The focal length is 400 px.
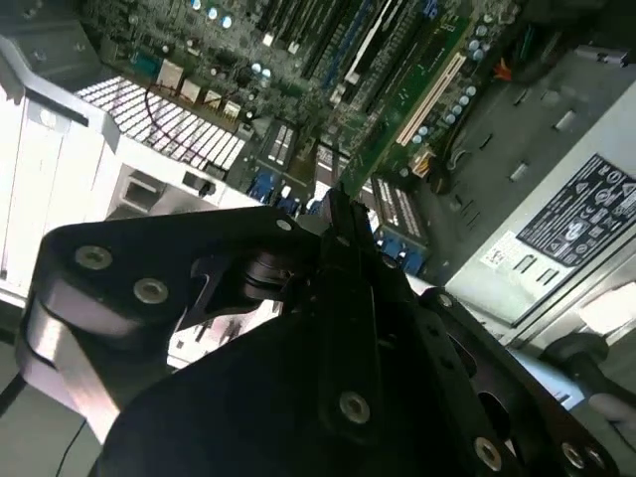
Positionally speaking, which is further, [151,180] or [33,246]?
[33,246]

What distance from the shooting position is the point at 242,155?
1.017 feet

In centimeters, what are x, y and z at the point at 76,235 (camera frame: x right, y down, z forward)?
(-4.7, 0.0, 7.6)

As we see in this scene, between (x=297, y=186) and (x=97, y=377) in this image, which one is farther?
(x=297, y=186)

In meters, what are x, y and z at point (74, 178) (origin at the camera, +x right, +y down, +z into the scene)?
(-0.262, -0.062, 0.422)

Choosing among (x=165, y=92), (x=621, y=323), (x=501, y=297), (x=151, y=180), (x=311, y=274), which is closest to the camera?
(x=311, y=274)

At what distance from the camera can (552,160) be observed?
0.23m

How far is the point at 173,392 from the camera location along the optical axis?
6.1 centimetres

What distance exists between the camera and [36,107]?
22.9cm

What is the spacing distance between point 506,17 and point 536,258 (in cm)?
19.3

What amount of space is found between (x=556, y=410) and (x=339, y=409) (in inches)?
2.47

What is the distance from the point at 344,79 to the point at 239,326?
1.136 ft

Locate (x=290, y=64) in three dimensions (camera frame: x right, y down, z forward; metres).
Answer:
(-0.022, -0.147, 0.336)

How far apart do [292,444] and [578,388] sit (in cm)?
56.6

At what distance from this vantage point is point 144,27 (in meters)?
0.33

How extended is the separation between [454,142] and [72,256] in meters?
0.34

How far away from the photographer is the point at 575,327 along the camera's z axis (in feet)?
1.65

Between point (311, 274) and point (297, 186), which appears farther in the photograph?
point (297, 186)

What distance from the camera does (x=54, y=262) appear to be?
0.07 metres

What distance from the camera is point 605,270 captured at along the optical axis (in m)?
0.46

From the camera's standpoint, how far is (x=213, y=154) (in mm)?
286

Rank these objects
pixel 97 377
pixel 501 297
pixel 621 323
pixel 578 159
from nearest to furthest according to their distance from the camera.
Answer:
pixel 97 377 < pixel 578 159 < pixel 501 297 < pixel 621 323

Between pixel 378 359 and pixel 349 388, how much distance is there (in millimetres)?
12
